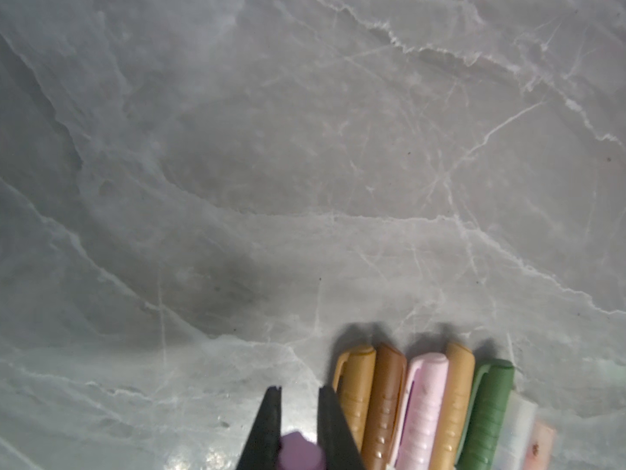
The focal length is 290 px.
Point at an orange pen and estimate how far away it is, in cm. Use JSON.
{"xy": [355, 362], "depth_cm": 12.9}
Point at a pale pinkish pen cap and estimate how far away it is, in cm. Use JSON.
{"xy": [300, 463], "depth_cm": 6.3}
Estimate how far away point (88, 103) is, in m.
0.12
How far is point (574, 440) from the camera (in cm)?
16.3
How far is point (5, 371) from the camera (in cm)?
11.4
